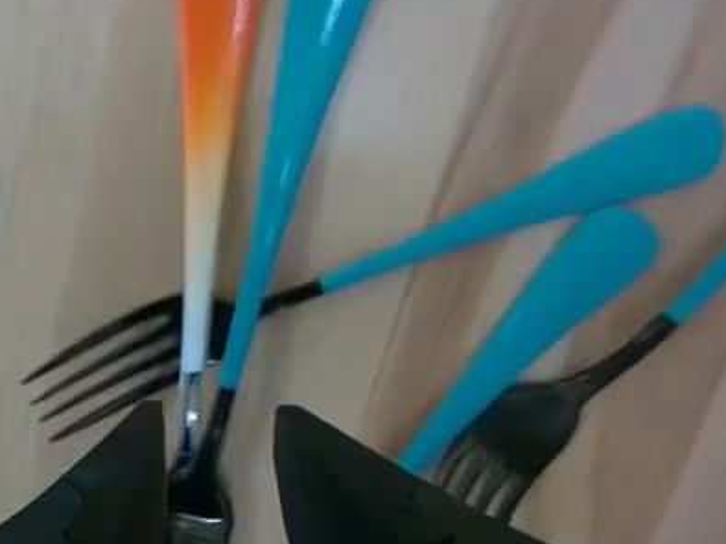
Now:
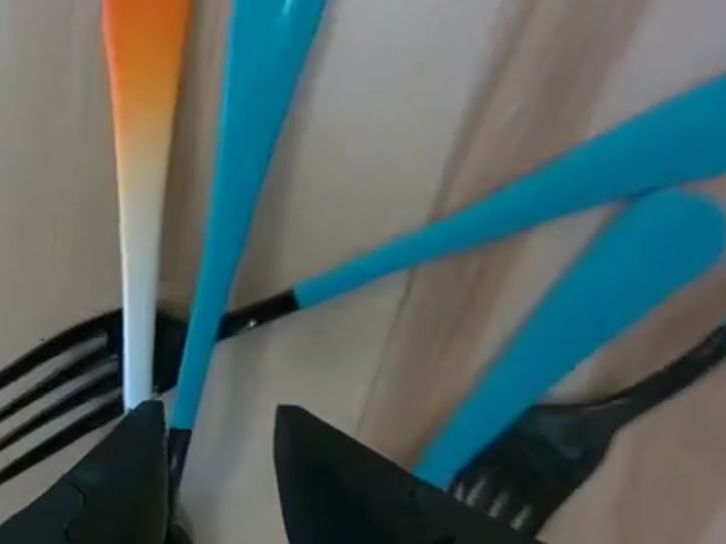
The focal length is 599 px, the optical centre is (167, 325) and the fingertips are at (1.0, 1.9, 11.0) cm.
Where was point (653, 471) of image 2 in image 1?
[618, 442]
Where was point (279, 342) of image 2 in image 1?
[307, 322]
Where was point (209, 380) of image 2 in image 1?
[250, 352]
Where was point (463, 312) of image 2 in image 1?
[454, 302]
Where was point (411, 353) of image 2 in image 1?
[413, 335]
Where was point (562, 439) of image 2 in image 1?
[539, 414]
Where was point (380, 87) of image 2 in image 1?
[388, 119]
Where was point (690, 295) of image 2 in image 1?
[634, 290]
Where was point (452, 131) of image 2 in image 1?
[444, 155]
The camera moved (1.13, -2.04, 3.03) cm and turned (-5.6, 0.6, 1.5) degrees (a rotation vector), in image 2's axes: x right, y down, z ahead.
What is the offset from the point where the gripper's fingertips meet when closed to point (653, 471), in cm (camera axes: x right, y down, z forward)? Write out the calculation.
Match in image 1: (618, 442)
Lens distortion: small
Without the rotation = (618, 442) rotated by (5.6, -0.6, -1.5) degrees = (605, 370)
Parallax in y = 370 - 471 = -101 px
Pixels from centre = 370 - 325 = 45 px
Depth = (focal length * move down - pixels from centre * move ahead) / parallax = (599 * (-2.04) - 45 * 3.03) / (-101) = (-1221.96 - 136.35) / (-101) = -1358.31 / (-101) = 13.4 cm
Right of the camera = (x - centre x) * depth / focal length = (653 - 167) * 13.4 / 599 = 10.9 cm
Down from the camera = (y - centre y) * depth / focal length = (471 - 325) * 13.4 / 599 = 3.3 cm
From the fingertips = (right, down, depth) - fingertips = (10.9, 3.3, 13.4) - (1.0, 1.9, 11.0) = (9.9, 1.4, 2.4) cm
Between the fingers? no
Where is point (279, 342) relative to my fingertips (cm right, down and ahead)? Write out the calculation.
Match in image 1: (307, 322)
Lens distortion: small
Without the rotation = (307, 322) rotated by (5.6, -0.6, -1.5) degrees = (300, 260)
Parallax in y = 260 - 342 = -82 px
Pixels from centre = 260 - 325 = -65 px
Depth = (focal length * move down - pixels from centre * move ahead) / parallax = (599 * (-2.04) - (-65) * 3.03) / (-82) = (-1221.96 - (-196.95)) / (-82) = -1025.01 / (-82) = 12.5 cm
Right of the camera = (x - centre x) * depth / focal length = (279 - 167) * 12.5 / 599 = 2.3 cm
Down from the camera = (y - centre y) * depth / focal length = (342 - 325) * 12.5 / 599 = 0.4 cm
From the fingertips = (right, down, depth) - fingertips = (2.3, 0.4, 12.5) - (1.0, 1.9, 11.0) = (1.3, -1.5, 1.5) cm
Between the fingers? no
